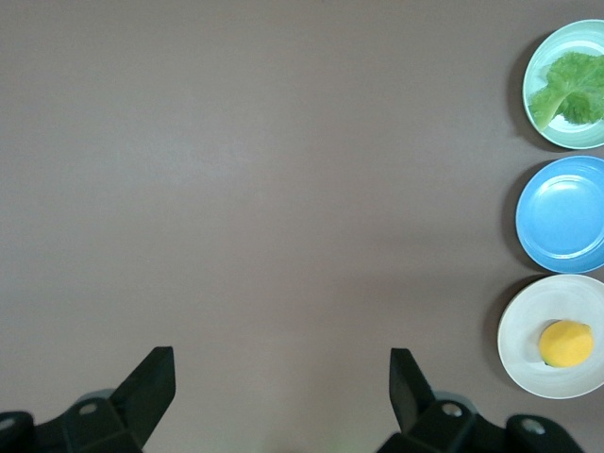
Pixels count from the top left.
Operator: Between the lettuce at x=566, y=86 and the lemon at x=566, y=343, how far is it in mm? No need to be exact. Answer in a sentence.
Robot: The direct distance between the lemon at x=566, y=343 and the lettuce at x=566, y=86 works out to 420 mm.
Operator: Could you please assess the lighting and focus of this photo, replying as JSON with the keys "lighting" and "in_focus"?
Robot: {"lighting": "soft indoor light with gentle shadows and a mild glare on the surface", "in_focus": true}
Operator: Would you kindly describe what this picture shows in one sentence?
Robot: A view from above shows a plain greyish-brown surface with three round dishes along the right side, one holding a green leaf, one empty and one holding a lemon, while black gripper fingers reach in from the bottom edge.
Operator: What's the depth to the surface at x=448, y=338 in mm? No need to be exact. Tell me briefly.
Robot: The surface at x=448, y=338 sits 654 mm from the camera.
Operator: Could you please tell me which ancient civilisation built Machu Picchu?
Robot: The Inca civilisation
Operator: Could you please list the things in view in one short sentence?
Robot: There are a mint dish, a green lettuce leaf, a blue dish, a white dish, a yellow lemon and two black gripper fingers on or above a greyish-brown surface.
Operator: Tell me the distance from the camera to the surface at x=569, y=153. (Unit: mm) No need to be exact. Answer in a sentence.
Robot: Measured from the camera, the surface at x=569, y=153 is 614 mm away.
